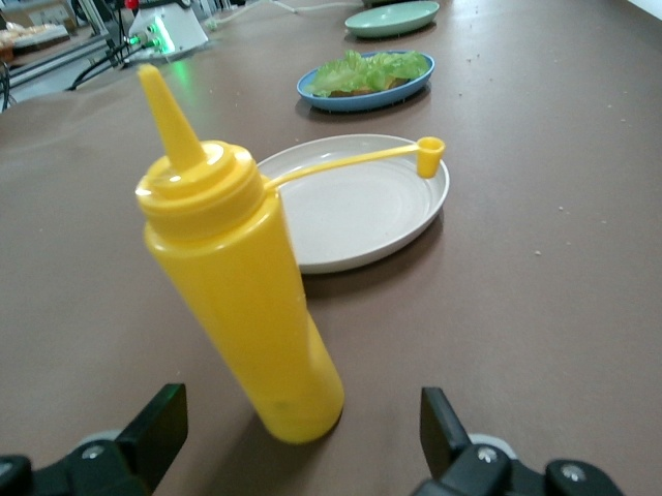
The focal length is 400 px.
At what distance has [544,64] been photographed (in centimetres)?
54.3

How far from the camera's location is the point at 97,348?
0.28 m

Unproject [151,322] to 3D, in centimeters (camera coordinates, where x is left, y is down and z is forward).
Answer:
(13.3, 5.4, 29.1)

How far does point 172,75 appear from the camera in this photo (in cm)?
87.7

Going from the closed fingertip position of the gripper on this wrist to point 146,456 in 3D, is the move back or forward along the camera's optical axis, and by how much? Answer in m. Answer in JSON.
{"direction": "back", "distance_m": 0.046}

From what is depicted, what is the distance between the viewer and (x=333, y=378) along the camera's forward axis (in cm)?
19.7

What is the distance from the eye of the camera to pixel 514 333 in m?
0.23

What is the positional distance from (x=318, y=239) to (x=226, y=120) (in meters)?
0.36

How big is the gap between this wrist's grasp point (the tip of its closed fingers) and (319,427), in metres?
0.04

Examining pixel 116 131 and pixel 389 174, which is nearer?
pixel 389 174

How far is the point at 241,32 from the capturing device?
3.734 feet

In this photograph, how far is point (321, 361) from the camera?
18.2cm

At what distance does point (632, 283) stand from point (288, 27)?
1.08 meters

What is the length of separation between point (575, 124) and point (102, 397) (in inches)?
18.72

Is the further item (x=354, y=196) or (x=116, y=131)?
(x=116, y=131)

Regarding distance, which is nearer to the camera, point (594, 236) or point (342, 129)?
point (594, 236)

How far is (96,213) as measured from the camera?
1.444 feet

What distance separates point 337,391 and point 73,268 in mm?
295

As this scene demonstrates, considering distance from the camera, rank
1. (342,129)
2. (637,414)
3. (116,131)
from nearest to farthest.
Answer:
(637,414)
(342,129)
(116,131)

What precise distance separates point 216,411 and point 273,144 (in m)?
0.35

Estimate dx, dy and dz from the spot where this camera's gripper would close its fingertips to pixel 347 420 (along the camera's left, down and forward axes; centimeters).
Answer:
(-1.8, 2.9, 4.5)

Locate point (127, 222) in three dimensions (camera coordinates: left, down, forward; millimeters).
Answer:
(213, -28, 412)

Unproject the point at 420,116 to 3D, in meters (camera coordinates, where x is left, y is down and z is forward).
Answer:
(-0.106, -0.162, 0.485)

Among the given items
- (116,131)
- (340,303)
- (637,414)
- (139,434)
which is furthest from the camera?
(116,131)

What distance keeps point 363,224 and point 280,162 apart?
131 millimetres

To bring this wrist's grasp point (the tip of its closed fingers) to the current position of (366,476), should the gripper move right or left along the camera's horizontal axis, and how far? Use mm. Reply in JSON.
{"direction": "right", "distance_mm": 26}

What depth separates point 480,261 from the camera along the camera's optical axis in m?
0.28
